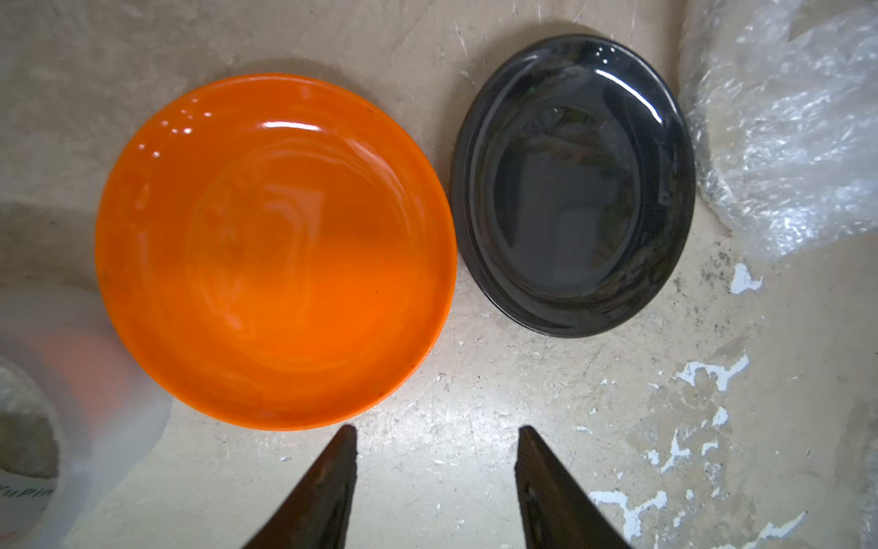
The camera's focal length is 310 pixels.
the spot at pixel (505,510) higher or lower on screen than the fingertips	Lower.
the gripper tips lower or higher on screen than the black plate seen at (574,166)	Lower.
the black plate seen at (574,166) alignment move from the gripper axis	8.0 cm to the right; 5.8 cm up.
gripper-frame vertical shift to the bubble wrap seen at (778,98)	9.1 cm up.
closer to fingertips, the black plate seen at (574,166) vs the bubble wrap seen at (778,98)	The black plate.
